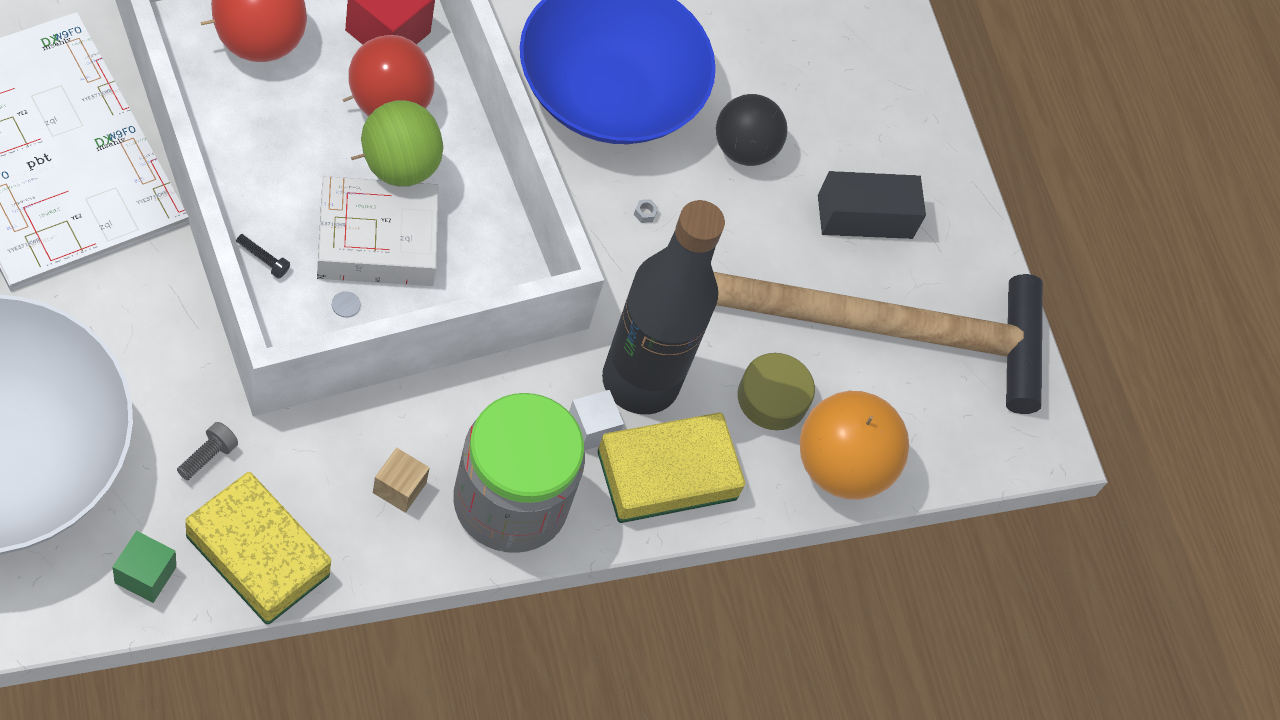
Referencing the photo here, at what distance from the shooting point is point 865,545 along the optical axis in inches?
100.44

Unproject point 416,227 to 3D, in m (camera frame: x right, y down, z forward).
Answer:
(-0.166, -0.099, 1.553)

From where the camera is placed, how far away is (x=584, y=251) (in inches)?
59.74

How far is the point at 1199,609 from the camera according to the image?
2.590 metres

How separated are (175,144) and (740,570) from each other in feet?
3.825

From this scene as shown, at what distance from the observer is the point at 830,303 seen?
5.222 ft

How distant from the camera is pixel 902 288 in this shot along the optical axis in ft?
5.379

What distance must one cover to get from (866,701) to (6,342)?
1297 millimetres

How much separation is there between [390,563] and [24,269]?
344 millimetres

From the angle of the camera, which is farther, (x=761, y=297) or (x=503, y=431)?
(x=761, y=297)

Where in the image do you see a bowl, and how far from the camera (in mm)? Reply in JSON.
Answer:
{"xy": [618, 66], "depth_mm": 1686}

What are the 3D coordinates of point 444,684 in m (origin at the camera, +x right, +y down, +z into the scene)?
(-0.223, 0.370, 2.379)

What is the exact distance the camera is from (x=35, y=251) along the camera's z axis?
1.514m

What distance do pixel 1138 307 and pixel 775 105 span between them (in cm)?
128.1

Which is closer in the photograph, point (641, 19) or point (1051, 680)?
point (641, 19)

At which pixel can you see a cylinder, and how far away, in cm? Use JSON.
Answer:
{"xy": [776, 391], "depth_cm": 155.1}

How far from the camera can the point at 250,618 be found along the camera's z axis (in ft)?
4.676

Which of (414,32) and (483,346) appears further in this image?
(414,32)

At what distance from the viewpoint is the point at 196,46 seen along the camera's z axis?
1627 millimetres
